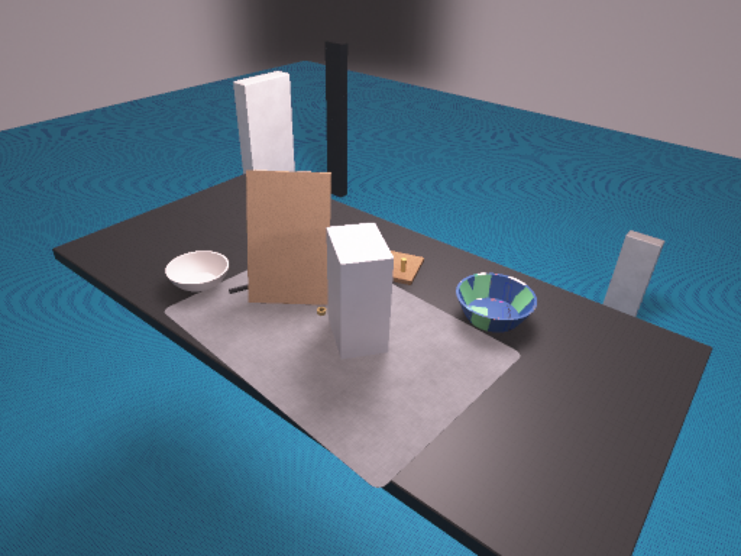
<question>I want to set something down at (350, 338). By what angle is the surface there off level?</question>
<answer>90 deg</answer>
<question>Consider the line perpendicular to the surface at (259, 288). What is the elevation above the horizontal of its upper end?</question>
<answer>22 deg</answer>
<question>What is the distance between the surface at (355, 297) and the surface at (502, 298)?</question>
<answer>34.4 centimetres</answer>
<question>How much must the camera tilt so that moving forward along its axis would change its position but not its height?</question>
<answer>34 deg</answer>
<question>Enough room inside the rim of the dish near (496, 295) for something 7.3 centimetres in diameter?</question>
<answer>yes</answer>
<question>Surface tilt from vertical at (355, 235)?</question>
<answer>90 deg</answer>
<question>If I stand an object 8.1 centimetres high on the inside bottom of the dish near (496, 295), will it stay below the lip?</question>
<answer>no</answer>
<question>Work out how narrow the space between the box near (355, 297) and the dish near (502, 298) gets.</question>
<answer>14.5 centimetres</answer>
